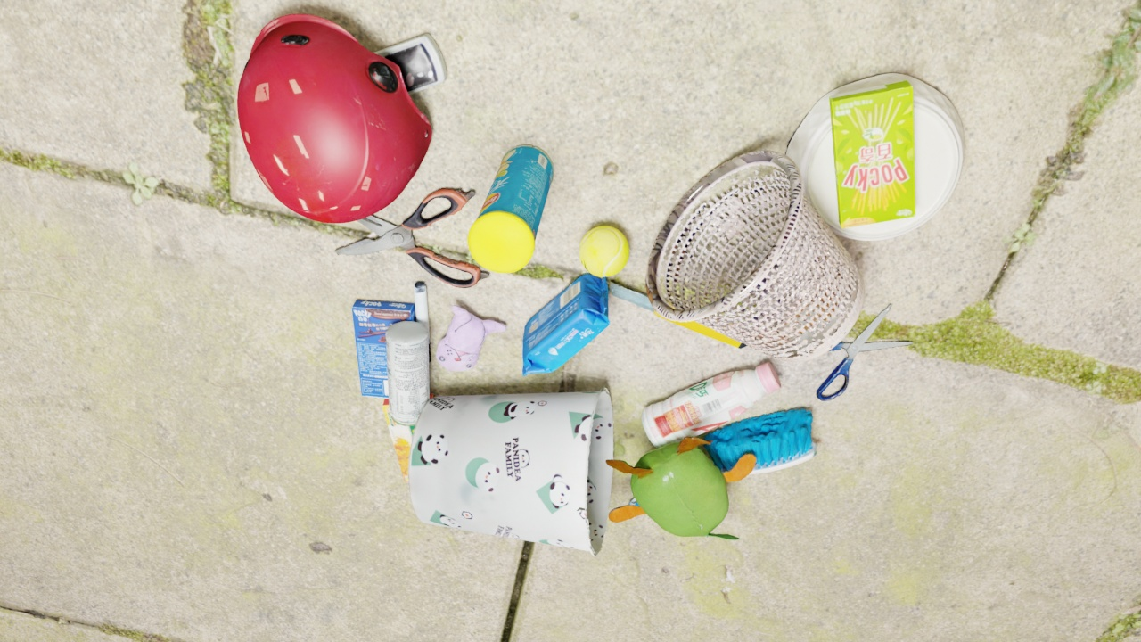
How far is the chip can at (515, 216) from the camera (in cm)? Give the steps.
Opposite edges: (526, 145), (494, 272)
Actual size across the view ≈ 15.2 cm
Size in pixels = √((526 − 494)² + (272 − 145)²) = 131 px
Focal length ≈ 820 px
Distance from the camera = focal length × actual size ÷ size in pixels = 820 × 15.2 ÷ 131 = 95.1 cm
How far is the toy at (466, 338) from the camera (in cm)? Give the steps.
Opposite edges: (472, 313), (449, 371)
Actual size across the view ≈ 8.8 cm
Size in pixels = √((472 − 449)² + (371 − 313)²) = 62 px
Distance from the camera = focal length × actual size ÷ size in pixels = 820 × 8.8 ÷ 62 = 116.4 cm
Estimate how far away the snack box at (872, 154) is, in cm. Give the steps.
Opposite edges: (870, 90), (881, 222)
Actual size across the view ≈ 15.0 cm
Size in pixels = √((881 − 870)² + (222 − 90)²) = 132 px
Distance from the camera = focal length × actual size ÷ size in pixels = 820 × 15.0 ÷ 132 = 93.2 cm
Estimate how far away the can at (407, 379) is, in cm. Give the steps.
Opposite edges: (406, 321), (411, 425)
Actual size across the view ≈ 14.7 cm
Size in pixels = √((411 − 406)² + (425 − 321)²) = 104 px
Distance from the camera = focal length × actual size ÷ size in pixels = 820 × 14.7 ÷ 104 = 115.9 cm
